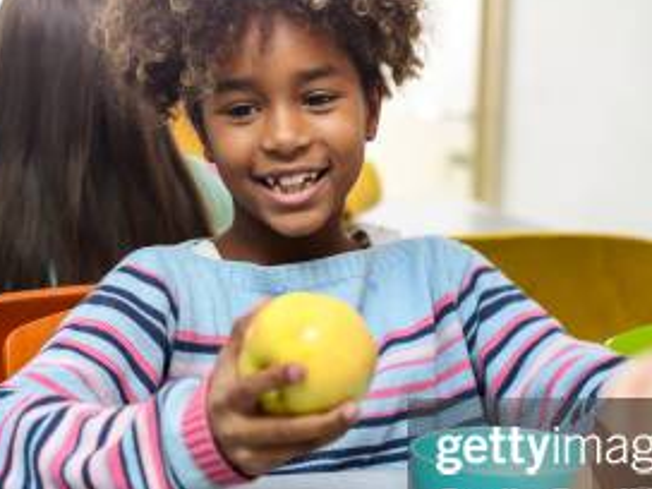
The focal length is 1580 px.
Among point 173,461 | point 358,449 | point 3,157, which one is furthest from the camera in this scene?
point 3,157

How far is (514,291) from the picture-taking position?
158 centimetres

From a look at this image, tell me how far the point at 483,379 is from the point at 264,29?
0.40 metres

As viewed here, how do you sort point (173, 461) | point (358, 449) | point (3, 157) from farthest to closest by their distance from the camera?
point (3, 157), point (358, 449), point (173, 461)

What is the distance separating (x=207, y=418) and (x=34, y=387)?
0.21 m

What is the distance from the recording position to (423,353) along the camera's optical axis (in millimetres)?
1526

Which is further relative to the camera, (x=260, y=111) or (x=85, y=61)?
(x=85, y=61)

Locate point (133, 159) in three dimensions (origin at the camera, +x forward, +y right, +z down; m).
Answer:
(2.12, -0.26, -0.11)

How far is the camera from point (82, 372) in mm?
1347

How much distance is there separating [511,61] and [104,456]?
3945mm

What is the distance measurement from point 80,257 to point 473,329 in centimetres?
69

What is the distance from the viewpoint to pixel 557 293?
2.20m

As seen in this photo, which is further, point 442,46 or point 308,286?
point 442,46

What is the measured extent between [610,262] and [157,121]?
2.21 feet

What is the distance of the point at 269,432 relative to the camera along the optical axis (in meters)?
1.14

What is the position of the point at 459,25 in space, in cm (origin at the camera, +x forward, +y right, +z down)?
(503, 42, -69)

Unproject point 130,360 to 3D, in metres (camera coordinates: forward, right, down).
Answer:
(1.41, -0.18, 0.10)

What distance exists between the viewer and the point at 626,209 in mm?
4427

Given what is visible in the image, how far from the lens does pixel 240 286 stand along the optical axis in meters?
1.51

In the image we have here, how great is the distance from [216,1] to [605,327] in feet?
2.95

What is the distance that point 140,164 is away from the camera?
213 centimetres

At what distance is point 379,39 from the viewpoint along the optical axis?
5.29 feet
